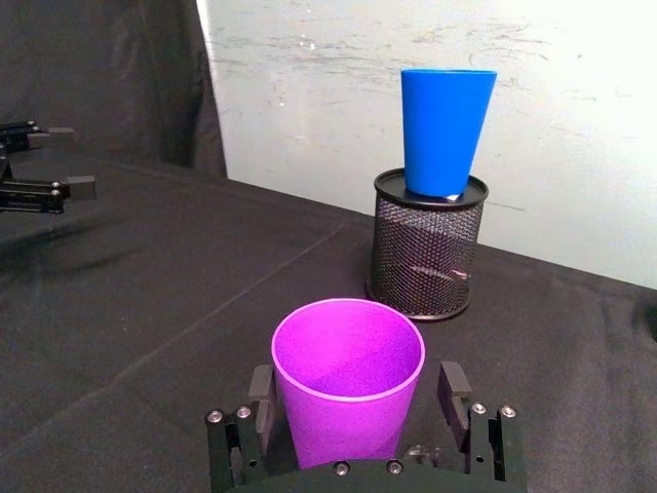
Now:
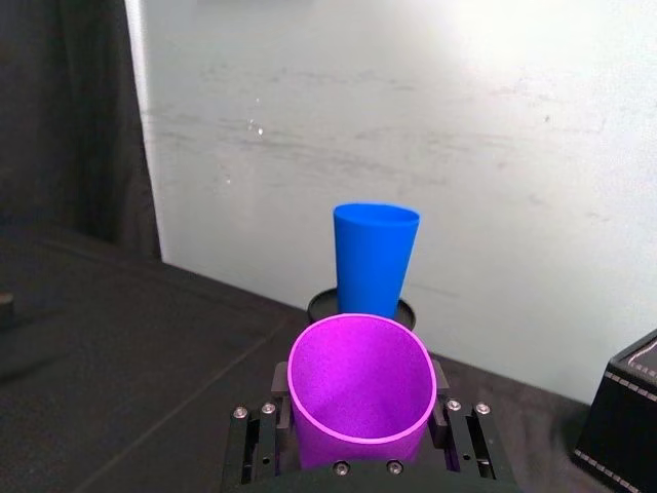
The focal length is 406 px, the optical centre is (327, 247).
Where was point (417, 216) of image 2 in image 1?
[492, 74]
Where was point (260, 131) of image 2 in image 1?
[312, 46]
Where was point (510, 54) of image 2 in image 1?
out of view
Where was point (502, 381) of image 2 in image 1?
[577, 273]
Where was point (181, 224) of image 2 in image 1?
[236, 153]
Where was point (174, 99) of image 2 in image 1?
[223, 21]
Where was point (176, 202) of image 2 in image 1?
[231, 132]
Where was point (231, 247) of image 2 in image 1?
[286, 173]
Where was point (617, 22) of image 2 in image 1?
out of view
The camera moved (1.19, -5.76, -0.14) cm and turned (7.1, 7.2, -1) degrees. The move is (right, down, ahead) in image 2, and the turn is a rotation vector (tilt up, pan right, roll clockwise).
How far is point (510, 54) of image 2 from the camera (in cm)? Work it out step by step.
Match in image 1: out of view, so can't triangulate
Depth: about 56.0 cm
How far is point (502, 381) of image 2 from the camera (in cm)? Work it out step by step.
Match in image 1: (577, 273)
Lens distortion: small
Without the rotation = (577, 273) rotated by (-7.1, -7.2, 1) degrees = (514, 325)
Disparity in y = 325 - 381 = -56 px
Pixels from centre = 325 - 247 = 78 px
Depth = (focal length * move down - pixels from centre * move ahead) / disparity = (406 * (-5.76) - 78 * (-0.14)) / (-56) = (-2338.56 - (-10.92)) / (-56) = -2327.64 / (-56) = 41.6 cm
